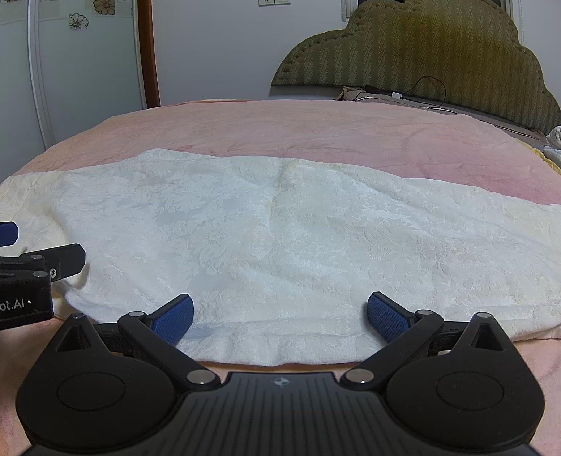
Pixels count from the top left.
<question>Which one is less deep in the scene, the point at x=241, y=131 or the point at x=291, y=43?</question>
<answer>The point at x=241, y=131</answer>
<question>Has the point at x=452, y=231 got more than 10 inches of space between it and the camera?</question>
<answer>Nope</answer>
<question>Tell me how far into the scene the point at x=343, y=303 sits, measured from the camera. In inches, please.</question>
<answer>About 6.0 inches</answer>
<question>What is the distance between the camera and the point at x=225, y=12? In inches, please.</question>
<answer>About 45.8 inches</answer>
<question>For my depth test, please say which of the point at x=272, y=186 and the point at x=426, y=86 is the farther object.</question>
<answer>The point at x=426, y=86</answer>
